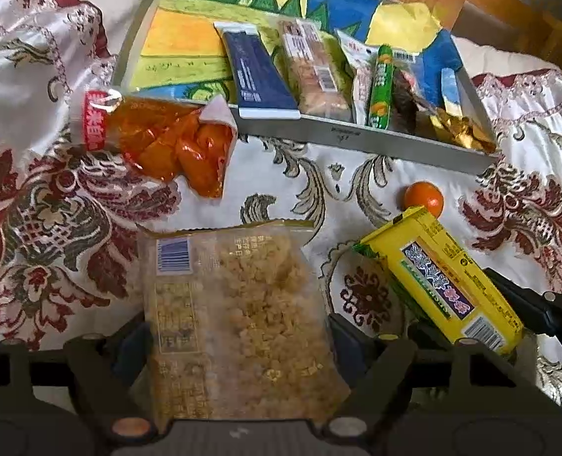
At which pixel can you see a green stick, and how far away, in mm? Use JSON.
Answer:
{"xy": [379, 85], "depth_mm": 307}

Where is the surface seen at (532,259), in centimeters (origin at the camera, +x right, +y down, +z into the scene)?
(19.7, 2.3, 23.7)

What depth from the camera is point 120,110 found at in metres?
0.192

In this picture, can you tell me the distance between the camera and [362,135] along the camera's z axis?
277mm

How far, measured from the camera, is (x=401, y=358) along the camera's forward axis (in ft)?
0.284

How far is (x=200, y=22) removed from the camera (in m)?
0.331

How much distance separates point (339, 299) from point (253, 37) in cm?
25.0

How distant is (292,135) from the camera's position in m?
0.279

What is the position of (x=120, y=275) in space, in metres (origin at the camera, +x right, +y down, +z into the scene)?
(-0.083, 0.025, 0.178)

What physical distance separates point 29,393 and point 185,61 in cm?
30.9

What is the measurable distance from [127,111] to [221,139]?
0.060m

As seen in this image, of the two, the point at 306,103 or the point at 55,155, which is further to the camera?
the point at 306,103

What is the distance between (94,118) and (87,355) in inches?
5.90

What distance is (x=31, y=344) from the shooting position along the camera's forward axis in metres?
0.136

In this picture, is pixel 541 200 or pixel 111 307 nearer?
pixel 111 307

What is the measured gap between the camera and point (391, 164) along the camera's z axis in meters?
0.298

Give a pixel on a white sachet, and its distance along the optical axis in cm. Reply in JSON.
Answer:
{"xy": [357, 70], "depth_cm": 31.7}

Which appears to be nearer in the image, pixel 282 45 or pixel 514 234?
pixel 514 234

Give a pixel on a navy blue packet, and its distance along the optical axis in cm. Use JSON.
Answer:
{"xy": [258, 75], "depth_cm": 27.3}

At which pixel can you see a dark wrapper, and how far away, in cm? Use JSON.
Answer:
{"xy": [407, 100], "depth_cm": 31.7}

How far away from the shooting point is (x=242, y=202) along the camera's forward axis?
0.236 m
